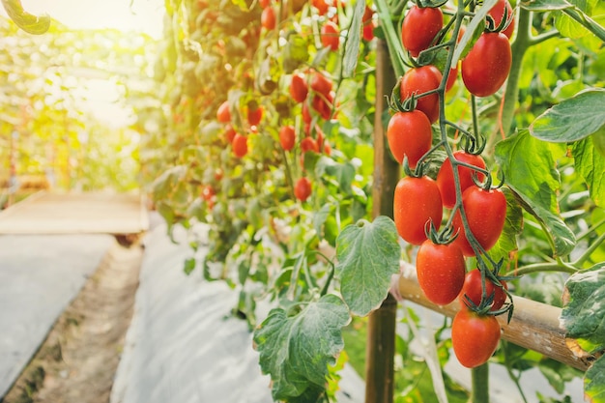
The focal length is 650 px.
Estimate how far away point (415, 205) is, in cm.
40.5
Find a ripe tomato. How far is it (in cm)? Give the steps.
Location: (417, 208)
Opposite edges: (413, 244), (419, 178)
Span in the image = sqrt((419 - 413)^2 + (244 - 178)^2) = 66 px
Physical span ≈ 4.1 cm
Distance from the camera = focal length * physical span / span in the image = 650 * 4.1 / 66 = 40.4 cm
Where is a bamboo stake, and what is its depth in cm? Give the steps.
Location: (521, 326)
Opposite edges: (399, 283), (594, 359)
Span in the image = sqrt((594 - 399)^2 + (359 - 283)^2) = 209 px
Physical span ≈ 17.2 cm
Distance from the camera = focal length * physical span / span in the image = 650 * 17.2 / 209 = 53.5 cm
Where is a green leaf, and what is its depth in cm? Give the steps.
Location: (535, 184)
Opposite edges: (512, 135), (567, 253)
Span in the image = sqrt((567 - 512)^2 + (253 - 135)^2) = 130 px
Physical span ≈ 8.8 cm
Distance from the camera = focal length * physical span / span in the image = 650 * 8.8 / 130 = 44.0 cm
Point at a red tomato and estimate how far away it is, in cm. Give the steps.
Location: (481, 217)
Opposite edges: (470, 255), (490, 189)
Span in the image = sqrt((490 - 470)^2 + (255 - 189)^2) = 69 px
Physical span ≈ 4.1 cm
Distance from the camera = focal length * physical span / span in the image = 650 * 4.1 / 69 = 38.6 cm
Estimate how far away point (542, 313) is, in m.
0.531
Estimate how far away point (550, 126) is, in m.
0.376
